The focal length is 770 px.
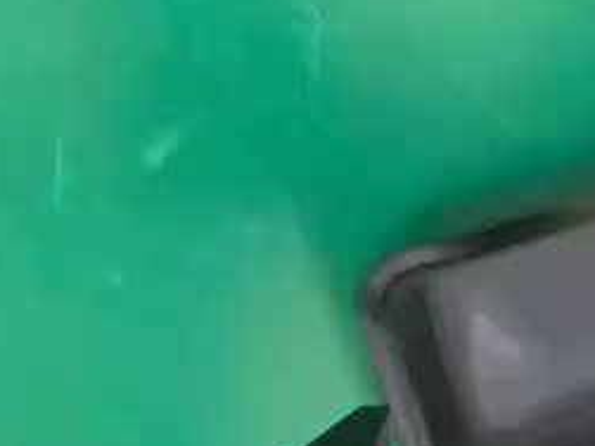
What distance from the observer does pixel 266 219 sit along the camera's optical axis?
145 mm

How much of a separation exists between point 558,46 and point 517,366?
6.1cm

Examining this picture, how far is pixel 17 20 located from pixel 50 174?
0.080 feet

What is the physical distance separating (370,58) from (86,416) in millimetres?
85

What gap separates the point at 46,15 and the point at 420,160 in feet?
0.214

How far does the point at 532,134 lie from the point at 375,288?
0.042 meters

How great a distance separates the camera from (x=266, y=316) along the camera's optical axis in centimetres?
15.0

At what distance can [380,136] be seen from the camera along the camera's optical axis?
14.2 centimetres

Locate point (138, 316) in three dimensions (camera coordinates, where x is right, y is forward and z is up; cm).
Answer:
(-2.8, 14.8, -1.8)

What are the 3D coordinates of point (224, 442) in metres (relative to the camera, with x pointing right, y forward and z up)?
(-0.014, 0.156, -0.044)

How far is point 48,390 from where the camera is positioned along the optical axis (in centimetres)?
15.0

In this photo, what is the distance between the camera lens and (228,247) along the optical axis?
0.478 feet

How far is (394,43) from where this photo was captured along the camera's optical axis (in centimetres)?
13.8

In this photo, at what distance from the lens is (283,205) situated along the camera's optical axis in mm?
144

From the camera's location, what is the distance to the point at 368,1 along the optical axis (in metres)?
0.135

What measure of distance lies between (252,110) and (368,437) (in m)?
0.068

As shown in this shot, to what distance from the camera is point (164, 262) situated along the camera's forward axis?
0.476 feet

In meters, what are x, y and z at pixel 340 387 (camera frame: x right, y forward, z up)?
(0.009, 0.155, -0.034)
